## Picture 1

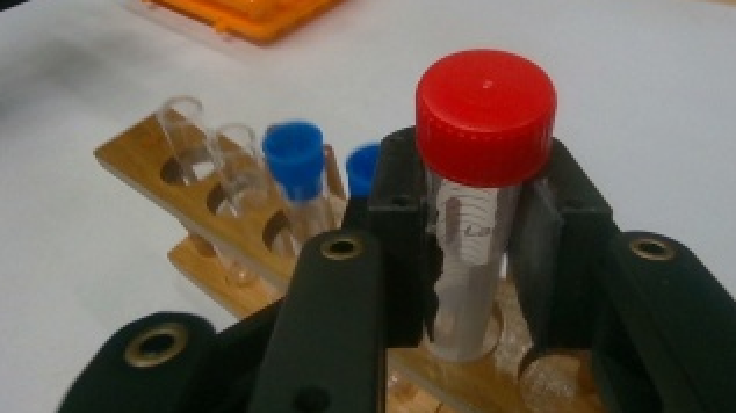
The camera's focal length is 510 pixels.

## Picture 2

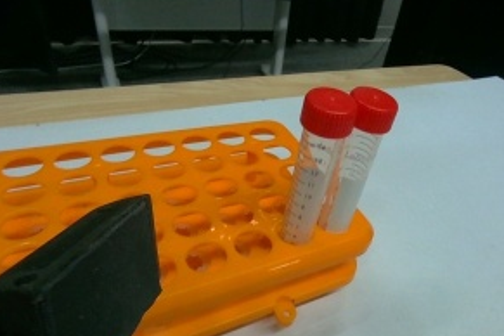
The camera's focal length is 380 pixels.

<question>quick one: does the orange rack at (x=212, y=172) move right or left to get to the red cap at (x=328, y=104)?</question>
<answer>Right</answer>
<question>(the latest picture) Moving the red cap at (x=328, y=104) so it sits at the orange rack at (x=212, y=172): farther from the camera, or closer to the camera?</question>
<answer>Farther</answer>
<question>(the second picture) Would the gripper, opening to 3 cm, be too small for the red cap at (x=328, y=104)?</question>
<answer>Nope</answer>
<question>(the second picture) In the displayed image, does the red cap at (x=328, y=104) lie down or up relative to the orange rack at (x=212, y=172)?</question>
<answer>Up</answer>
